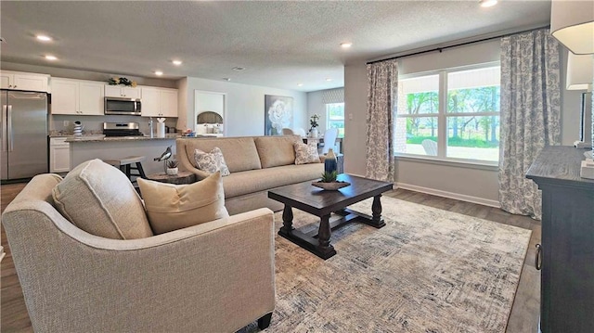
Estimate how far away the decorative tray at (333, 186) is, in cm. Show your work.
Endpoints: (312, 185), (350, 184)
Actual span: about 36.4 cm
Span in pixels = sqrt((350 - 312)^2 + (185 - 184)^2) = 38 px
Focal length: about 280 px
Distance = focal length * actual span / span in pixels = 280 * 36.4 / 38 = 268.2 cm
